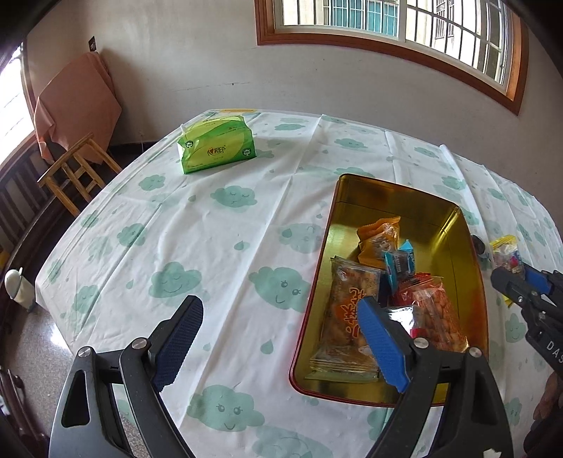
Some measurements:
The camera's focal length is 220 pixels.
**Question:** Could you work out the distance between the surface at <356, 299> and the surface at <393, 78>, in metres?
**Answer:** 1.177

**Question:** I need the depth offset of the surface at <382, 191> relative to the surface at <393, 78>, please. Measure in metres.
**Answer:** -0.515

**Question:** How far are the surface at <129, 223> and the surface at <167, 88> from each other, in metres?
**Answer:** 1.572

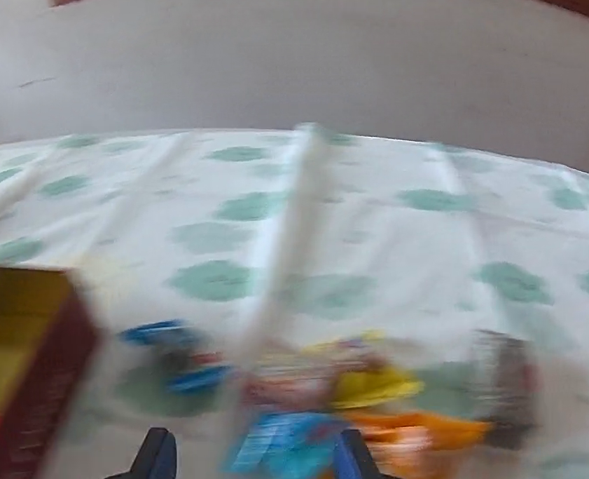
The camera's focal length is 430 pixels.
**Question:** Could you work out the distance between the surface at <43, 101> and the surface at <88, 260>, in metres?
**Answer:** 1.240

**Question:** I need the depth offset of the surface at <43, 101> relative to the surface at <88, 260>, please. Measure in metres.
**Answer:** 0.912

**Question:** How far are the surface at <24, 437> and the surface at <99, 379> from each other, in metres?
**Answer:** 0.070

